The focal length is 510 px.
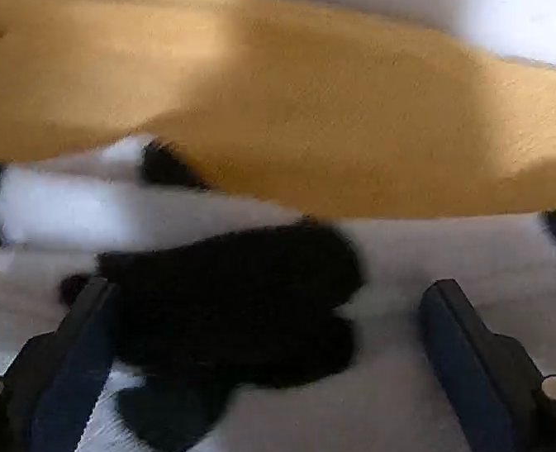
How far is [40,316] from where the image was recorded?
13.6 cm

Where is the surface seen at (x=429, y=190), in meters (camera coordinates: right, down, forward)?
(0.053, -0.011, 0.172)

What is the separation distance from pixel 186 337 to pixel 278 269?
32mm

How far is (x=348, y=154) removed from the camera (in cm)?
17.8

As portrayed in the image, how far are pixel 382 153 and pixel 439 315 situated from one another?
7.7 centimetres

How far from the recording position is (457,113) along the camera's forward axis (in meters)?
0.182

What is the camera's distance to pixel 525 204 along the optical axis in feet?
0.548

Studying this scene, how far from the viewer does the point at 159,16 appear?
0.200 meters

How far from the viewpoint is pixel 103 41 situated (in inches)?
7.75

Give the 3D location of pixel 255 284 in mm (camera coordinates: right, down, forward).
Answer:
(-6, 16, 142)

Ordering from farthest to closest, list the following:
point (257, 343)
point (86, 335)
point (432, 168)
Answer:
point (432, 168)
point (257, 343)
point (86, 335)

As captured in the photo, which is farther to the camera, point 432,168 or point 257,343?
point 432,168

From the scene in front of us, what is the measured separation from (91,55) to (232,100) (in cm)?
6.6

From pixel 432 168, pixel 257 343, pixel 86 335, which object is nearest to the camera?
pixel 86 335

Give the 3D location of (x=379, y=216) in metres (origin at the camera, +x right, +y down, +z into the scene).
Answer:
(0.034, -0.003, 0.170)

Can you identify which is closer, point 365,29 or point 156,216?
point 156,216

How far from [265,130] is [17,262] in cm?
9.8

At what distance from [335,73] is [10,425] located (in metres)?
0.164

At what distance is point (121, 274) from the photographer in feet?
0.468

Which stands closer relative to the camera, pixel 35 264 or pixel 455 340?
pixel 455 340

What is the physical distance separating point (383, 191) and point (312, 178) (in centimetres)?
2.5

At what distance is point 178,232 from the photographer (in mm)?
148

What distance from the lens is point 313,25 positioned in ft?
0.649
